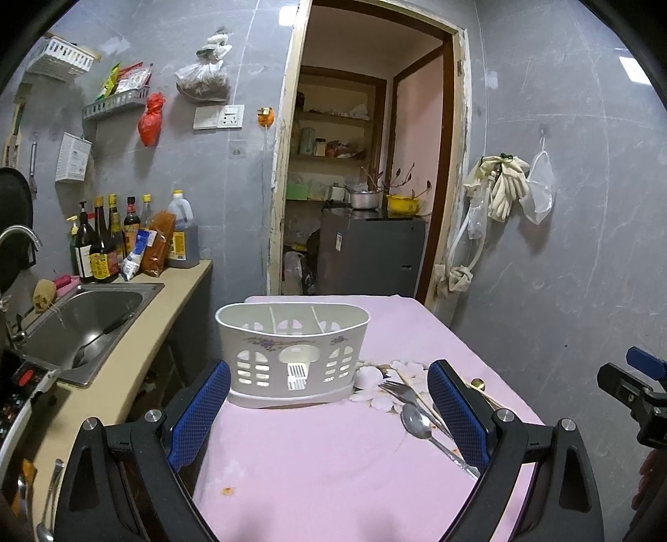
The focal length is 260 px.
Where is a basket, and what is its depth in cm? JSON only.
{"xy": [286, 352], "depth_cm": 28.0}
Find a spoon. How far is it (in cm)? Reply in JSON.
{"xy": [415, 422], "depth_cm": 29.4}
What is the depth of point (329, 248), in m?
1.570
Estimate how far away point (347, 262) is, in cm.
134.7
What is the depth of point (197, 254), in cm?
77.1
